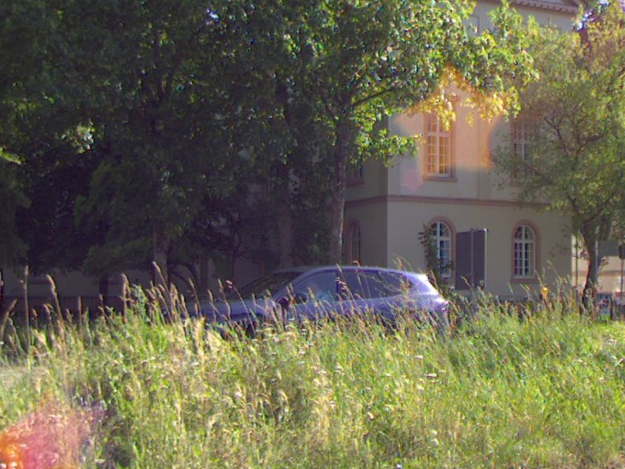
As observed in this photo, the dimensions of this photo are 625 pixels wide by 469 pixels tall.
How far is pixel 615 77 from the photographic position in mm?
34093

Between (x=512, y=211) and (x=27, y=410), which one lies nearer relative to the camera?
(x=27, y=410)

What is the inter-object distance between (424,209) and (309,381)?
29.2 meters

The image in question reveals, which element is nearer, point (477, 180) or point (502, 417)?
point (502, 417)

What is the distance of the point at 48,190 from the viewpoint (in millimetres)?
40071

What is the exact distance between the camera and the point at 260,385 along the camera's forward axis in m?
6.48

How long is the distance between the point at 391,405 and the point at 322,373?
67 cm

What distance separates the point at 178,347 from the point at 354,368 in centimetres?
197

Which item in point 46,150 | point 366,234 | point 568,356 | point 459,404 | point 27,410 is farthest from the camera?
point 46,150

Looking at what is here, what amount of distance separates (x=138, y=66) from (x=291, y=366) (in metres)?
14.5

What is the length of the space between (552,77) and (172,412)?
2763cm

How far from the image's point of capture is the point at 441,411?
634 centimetres

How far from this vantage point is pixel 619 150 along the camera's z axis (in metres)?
31.6

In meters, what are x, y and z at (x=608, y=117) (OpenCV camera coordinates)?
(10.61, -4.03, 33.25)

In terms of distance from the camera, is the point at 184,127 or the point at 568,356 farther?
the point at 184,127

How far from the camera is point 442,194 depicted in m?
35.7

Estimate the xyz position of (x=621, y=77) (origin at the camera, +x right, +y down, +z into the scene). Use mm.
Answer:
(11397, -5561, 34250)

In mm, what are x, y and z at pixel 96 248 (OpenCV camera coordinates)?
(-8260, 518, 34681)

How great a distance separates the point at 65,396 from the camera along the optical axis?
5.04 meters

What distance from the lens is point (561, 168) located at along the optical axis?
3101cm

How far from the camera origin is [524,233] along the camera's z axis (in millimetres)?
37503

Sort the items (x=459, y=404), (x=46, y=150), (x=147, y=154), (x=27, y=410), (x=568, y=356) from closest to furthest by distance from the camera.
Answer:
(x=27, y=410), (x=459, y=404), (x=568, y=356), (x=147, y=154), (x=46, y=150)

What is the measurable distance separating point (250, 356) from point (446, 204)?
1169 inches
